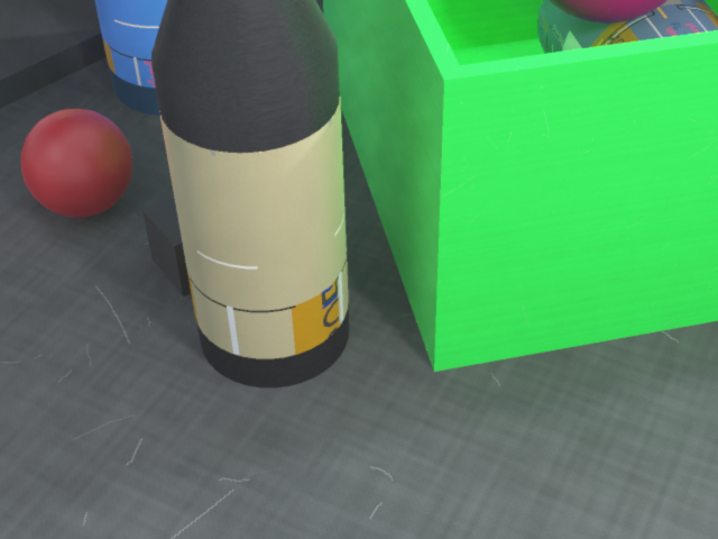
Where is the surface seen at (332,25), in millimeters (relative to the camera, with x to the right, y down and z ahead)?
(-12, -108, 490)

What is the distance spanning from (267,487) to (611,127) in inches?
6.08

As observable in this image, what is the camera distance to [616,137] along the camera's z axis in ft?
1.09

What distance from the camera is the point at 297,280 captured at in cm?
35.2

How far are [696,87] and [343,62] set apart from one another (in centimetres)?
18.7

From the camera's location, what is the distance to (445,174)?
0.33m

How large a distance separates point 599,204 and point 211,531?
15.8 centimetres

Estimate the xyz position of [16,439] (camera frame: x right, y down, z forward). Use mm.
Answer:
(-113, 56, 370)

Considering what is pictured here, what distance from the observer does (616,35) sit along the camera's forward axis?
43.2 centimetres

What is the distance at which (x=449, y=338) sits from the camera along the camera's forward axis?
377mm

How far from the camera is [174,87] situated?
0.31m

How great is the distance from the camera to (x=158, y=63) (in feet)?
1.03

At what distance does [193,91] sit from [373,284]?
0.449ft

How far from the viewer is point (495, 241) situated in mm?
351

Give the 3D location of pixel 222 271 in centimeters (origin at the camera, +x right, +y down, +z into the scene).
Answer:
(-4.3, 0.1, 34.9)

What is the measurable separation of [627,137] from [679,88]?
21 mm

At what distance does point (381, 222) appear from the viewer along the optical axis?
0.45m

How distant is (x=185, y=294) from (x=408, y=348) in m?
0.09
